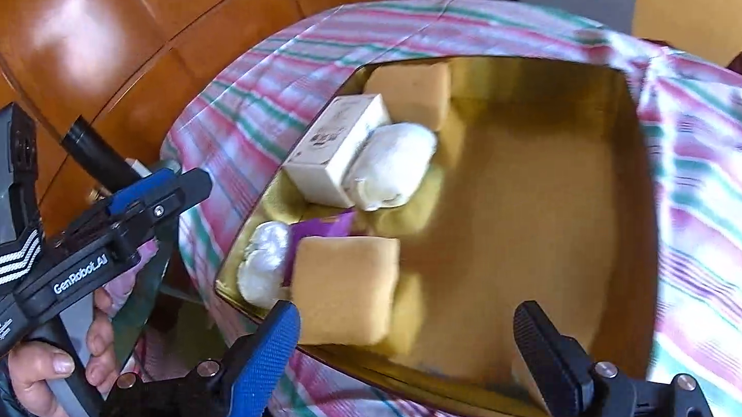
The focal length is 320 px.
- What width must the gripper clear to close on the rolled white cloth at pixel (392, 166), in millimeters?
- The rolled white cloth at pixel (392, 166): about 53 mm.
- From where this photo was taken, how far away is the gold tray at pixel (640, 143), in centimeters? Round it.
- Estimated at 17 cm.
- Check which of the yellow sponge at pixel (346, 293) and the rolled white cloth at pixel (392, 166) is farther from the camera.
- The rolled white cloth is further away.
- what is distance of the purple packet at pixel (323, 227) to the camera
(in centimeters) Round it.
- Close to 22 cm.
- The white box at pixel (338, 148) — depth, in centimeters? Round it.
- It's 24 cm away.
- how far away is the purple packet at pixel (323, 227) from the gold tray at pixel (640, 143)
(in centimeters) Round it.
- The distance is about 24 cm.
